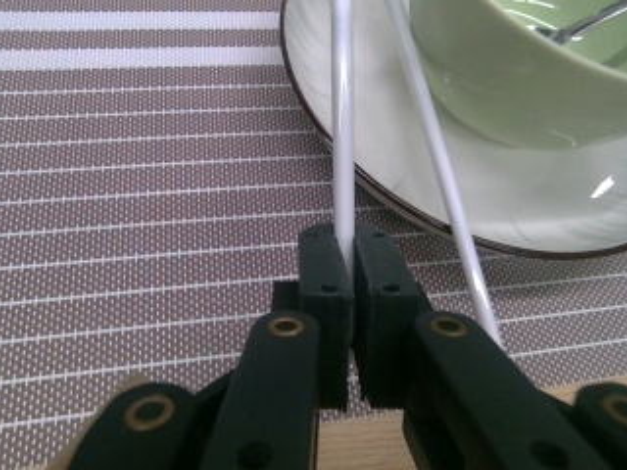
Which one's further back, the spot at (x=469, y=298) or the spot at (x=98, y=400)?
the spot at (x=469, y=298)
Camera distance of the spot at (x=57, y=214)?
15.3 cm
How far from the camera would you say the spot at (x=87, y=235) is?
15.2 cm
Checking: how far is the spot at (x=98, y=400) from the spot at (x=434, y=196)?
14.0 cm
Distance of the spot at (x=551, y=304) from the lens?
17.0 cm
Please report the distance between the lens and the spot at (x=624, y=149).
19.0 cm
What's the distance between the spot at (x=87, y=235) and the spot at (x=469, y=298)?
14.5 cm
